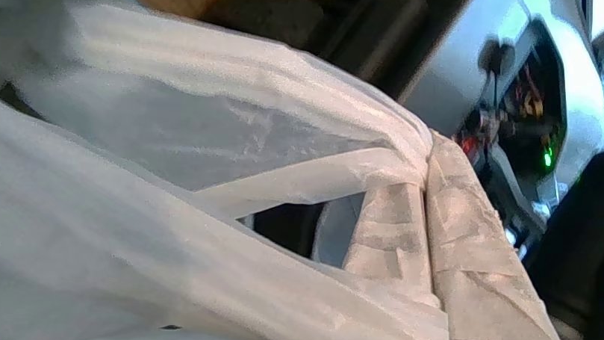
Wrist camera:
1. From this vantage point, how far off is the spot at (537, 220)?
63.9cm.
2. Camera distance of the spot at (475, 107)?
38.1cm.
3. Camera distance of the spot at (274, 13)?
41.1cm.
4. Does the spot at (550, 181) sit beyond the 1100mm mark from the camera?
No.
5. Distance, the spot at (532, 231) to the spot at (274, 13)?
46.6cm.
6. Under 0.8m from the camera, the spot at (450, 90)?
Yes.
